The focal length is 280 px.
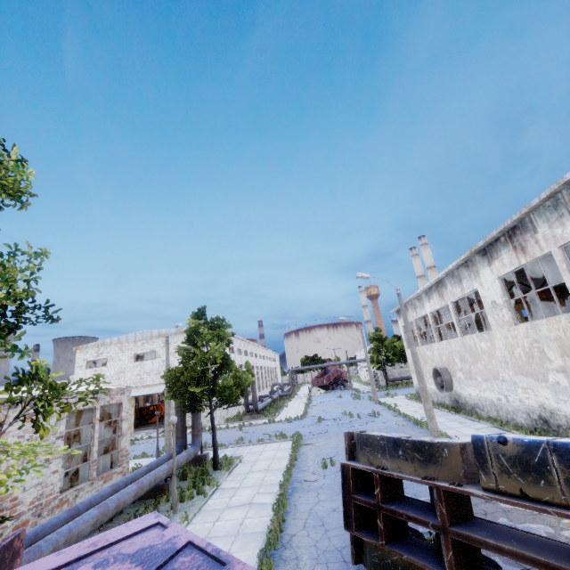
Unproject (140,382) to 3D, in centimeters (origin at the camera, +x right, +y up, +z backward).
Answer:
(-1785, -1203, -3516)

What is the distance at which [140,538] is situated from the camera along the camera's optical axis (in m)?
3.02

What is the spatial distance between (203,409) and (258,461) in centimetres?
442

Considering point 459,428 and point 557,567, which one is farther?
point 459,428

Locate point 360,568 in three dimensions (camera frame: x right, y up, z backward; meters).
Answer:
(1.77, -6.68, -6.71)

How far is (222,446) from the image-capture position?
2109 centimetres

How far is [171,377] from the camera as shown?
14695 mm

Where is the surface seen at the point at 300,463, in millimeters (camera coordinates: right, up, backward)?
(820, -9394, -14992)

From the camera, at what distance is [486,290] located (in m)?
16.5

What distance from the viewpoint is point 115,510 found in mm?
9586

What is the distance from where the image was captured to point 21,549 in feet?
11.8

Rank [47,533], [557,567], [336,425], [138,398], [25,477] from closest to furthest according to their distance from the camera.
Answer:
[557,567], [47,533], [25,477], [336,425], [138,398]

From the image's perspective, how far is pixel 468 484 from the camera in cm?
534

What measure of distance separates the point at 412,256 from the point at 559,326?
70.8 metres

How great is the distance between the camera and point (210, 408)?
16.7 metres

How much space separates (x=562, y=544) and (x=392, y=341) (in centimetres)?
4509

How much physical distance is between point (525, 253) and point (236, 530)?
1639 centimetres

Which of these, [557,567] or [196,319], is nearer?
[557,567]

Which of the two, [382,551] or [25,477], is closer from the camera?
[382,551]

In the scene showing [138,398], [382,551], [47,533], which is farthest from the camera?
[138,398]

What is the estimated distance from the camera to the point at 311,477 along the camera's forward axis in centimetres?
1266

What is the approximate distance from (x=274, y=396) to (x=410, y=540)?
4331cm

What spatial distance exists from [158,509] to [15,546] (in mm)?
9774
